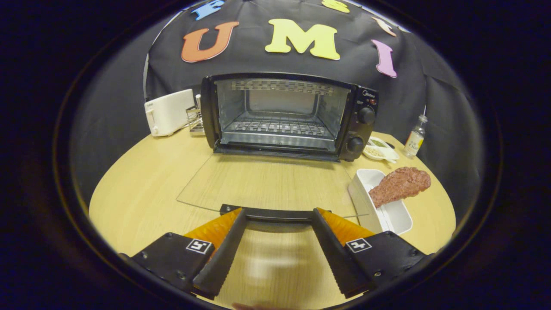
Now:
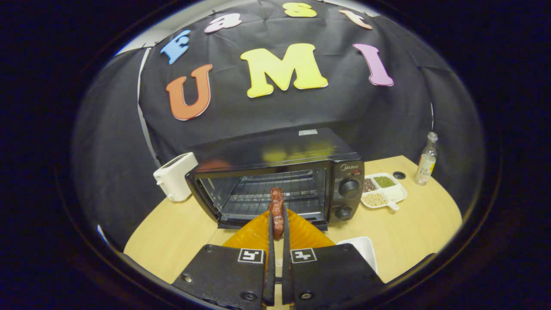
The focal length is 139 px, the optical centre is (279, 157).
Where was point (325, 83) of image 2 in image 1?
[337, 57]
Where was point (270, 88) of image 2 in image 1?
[288, 48]
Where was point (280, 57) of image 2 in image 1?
[304, 30]
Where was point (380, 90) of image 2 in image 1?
[383, 78]
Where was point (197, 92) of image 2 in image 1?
[215, 41]
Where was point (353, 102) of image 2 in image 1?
[356, 79]
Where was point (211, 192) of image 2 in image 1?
[221, 103]
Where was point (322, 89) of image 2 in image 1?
[333, 61]
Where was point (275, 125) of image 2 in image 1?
hidden
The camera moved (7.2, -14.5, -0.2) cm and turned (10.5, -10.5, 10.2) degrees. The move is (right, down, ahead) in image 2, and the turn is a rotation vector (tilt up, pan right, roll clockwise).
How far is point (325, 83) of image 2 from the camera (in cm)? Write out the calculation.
In image 1: (337, 57)
Lens distortion: too large to triangulate
Depth by eye ~ 49.0 cm
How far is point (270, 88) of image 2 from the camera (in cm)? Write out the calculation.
In image 1: (288, 48)
Lens distortion: too large to triangulate
Depth by eye ~ 52.0 cm
